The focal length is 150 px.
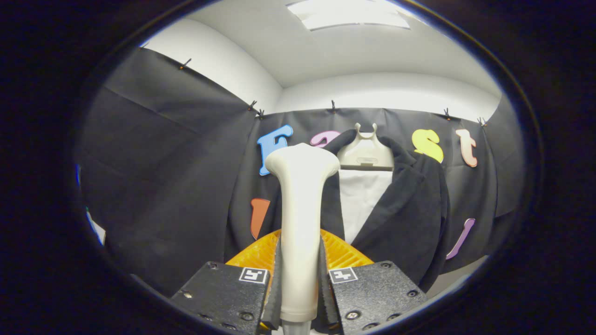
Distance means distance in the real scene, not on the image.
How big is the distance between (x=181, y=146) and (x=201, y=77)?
21.75 inches

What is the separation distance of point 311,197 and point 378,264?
8.6cm

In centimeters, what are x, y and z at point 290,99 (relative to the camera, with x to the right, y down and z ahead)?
(-15.9, -105.9, 178.0)

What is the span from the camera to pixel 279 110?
1.74 meters

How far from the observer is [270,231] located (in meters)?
0.32

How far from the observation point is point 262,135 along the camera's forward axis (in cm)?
107.1

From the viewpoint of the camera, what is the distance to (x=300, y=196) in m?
0.13

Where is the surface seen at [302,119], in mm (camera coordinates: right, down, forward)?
(0, -420, 1037)

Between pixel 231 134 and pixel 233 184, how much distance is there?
0.38 m

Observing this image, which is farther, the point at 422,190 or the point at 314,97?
the point at 314,97

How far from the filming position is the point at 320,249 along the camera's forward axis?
0.330 ft

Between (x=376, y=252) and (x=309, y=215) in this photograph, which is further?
(x=376, y=252)

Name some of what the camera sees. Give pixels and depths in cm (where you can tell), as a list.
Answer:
- garment steamer [300,209]: 12.3 cm
- pale hanger [365,151]
- dark jacket [409,209]: 22.3 cm

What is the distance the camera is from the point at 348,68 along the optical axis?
1.47 metres

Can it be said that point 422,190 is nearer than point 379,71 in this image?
Yes

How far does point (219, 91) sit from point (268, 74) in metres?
1.46

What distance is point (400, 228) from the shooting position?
213mm

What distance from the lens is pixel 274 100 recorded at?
191.1 centimetres
